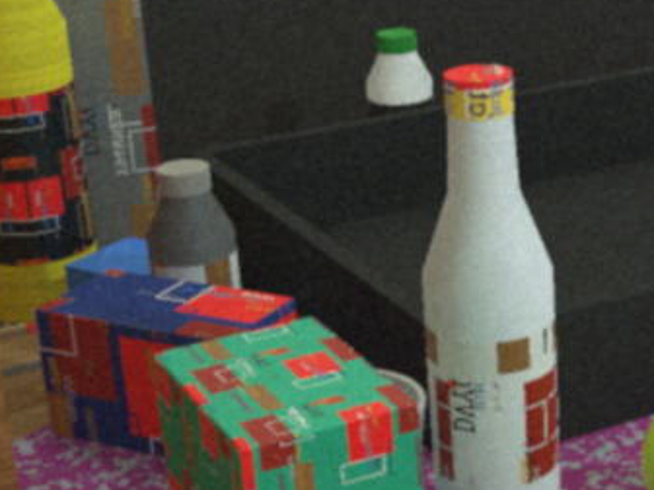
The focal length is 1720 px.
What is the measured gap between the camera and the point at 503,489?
2.589 ft

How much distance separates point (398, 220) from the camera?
126.7 cm

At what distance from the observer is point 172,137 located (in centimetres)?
141.3

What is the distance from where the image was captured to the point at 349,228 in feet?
4.131

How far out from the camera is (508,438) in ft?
2.561

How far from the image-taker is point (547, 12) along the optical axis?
1.526 metres

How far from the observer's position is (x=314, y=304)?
3.417ft
